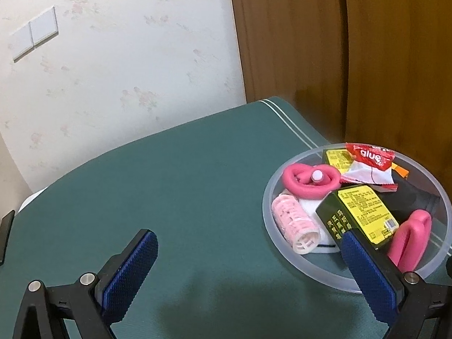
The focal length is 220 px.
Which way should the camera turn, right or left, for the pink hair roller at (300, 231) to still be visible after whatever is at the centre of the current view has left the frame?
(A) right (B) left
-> (A)
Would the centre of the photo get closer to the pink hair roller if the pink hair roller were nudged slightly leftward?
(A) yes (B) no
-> (A)
